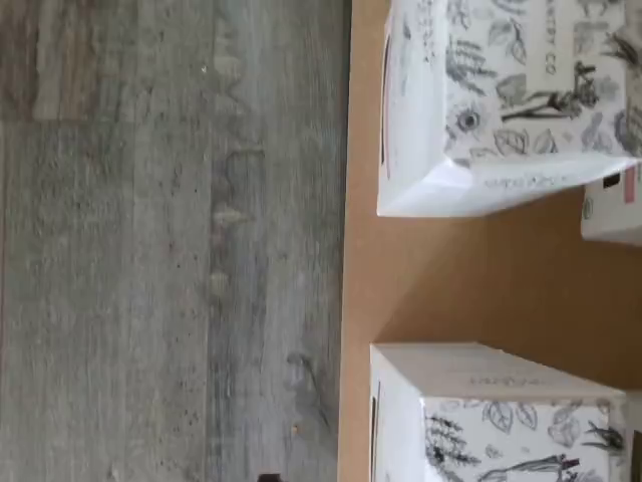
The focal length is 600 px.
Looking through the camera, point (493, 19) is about 0.192 m away.
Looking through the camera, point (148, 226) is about 0.433 m away.
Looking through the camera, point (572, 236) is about 0.372 m away.
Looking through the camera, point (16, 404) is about 0.423 m away.
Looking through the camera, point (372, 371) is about 0.350 m away.
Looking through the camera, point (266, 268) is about 0.438 m away.
